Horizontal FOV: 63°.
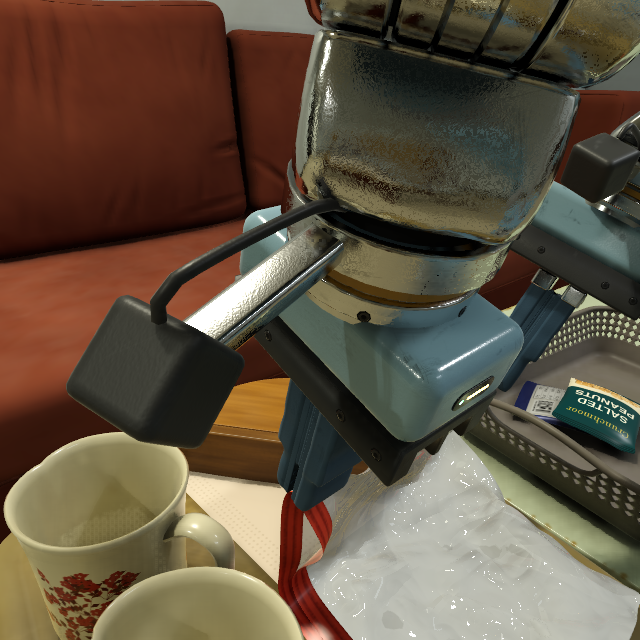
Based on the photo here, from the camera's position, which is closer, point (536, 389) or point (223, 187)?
point (536, 389)

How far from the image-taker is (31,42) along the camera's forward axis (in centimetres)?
106.3

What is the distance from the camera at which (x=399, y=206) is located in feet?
0.409

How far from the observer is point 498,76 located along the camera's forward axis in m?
0.115

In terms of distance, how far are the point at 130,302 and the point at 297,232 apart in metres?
0.053

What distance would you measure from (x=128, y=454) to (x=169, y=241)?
3.346ft

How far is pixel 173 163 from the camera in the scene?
49.92 inches

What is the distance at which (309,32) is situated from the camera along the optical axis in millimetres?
1667

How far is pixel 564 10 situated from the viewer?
0.316 feet

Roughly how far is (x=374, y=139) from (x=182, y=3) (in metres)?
1.427

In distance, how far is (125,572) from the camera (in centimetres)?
26.7

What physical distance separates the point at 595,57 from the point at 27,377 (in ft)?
2.393

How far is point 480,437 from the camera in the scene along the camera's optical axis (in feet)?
1.996

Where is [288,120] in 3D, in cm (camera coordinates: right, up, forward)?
(-8.9, 56.6, 148.9)

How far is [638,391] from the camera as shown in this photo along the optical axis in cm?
72.6

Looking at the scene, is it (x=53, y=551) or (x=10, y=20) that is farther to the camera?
(x=10, y=20)

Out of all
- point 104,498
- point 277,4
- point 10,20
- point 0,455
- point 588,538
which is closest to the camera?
point 104,498

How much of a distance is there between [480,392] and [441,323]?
27 mm

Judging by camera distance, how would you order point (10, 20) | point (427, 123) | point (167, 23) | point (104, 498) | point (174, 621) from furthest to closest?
1. point (167, 23)
2. point (10, 20)
3. point (104, 498)
4. point (174, 621)
5. point (427, 123)

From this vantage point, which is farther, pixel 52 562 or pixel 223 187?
pixel 223 187

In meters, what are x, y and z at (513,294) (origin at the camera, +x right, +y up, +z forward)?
(0.530, 0.070, 1.437)

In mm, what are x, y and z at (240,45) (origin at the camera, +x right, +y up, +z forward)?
(-213, 737, 1409)

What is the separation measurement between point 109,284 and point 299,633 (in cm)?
91.2
